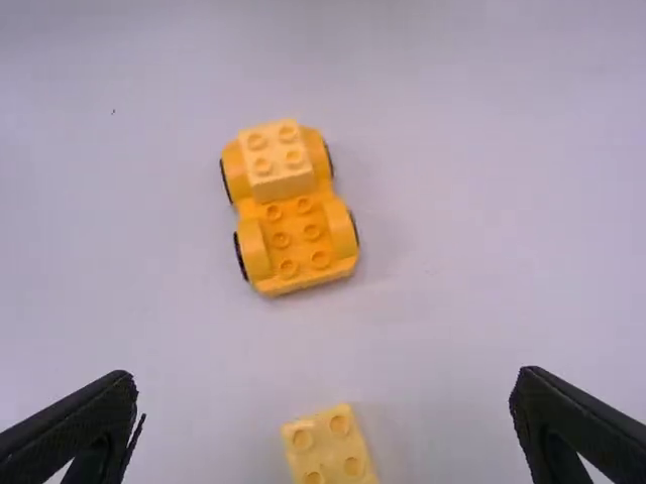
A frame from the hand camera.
[request] am i right that the spot at x=305, y=285 is further from camera than the spot at x=84, y=131
1) Yes
2) No
[reply] 2
[request] Need depth of the spot at x=596, y=389 from the camera.
1) 190 millimetres
2) 76 millimetres
3) 120 millimetres
[reply] 1
[request] Can you measure the spot at x=47, y=37 to the spot at x=305, y=285?
1) 286 millimetres
2) 570 millimetres
3) 72 millimetres
4) 143 millimetres
[reply] 1
[request] Measured from the camera, is the spot at x=446, y=348 farther than the spot at x=47, y=37?
1) Yes
2) No
[reply] 2
[request] How far off is the spot at x=397, y=134 from whoever took this picture?
1) 258 millimetres
2) 162 millimetres
[reply] 1
